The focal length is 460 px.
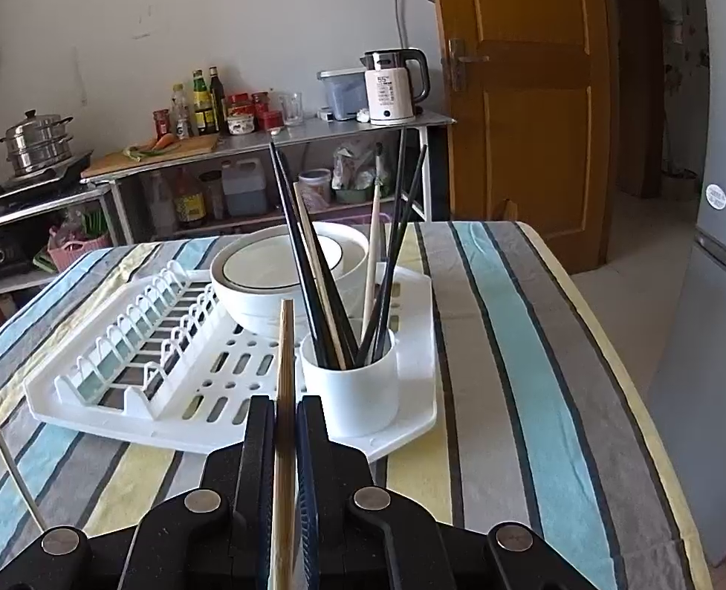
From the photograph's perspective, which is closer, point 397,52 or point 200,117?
point 397,52

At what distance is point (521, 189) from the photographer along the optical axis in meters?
1.686

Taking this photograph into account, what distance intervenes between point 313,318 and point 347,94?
4.543 ft

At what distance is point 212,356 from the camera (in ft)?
1.387

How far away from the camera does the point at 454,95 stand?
4.751 feet

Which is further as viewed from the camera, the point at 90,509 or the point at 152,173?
the point at 152,173

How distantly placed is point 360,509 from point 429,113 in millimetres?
1595

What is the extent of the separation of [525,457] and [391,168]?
1.604 m

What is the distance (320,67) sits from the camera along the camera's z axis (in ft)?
5.352

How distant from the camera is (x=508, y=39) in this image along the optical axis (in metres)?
1.385

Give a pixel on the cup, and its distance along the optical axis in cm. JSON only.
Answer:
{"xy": [351, 391], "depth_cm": 30.0}

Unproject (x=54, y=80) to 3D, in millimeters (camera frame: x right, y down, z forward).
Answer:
(-1206, -891, 1392)

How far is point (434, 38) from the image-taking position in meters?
1.673

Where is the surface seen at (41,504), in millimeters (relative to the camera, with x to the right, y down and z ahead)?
(-239, 166, 261)

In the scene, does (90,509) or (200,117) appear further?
(200,117)

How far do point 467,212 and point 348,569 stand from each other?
5.578 feet

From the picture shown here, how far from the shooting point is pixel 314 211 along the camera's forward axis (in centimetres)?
171.8

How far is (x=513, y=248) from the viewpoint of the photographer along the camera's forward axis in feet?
1.950
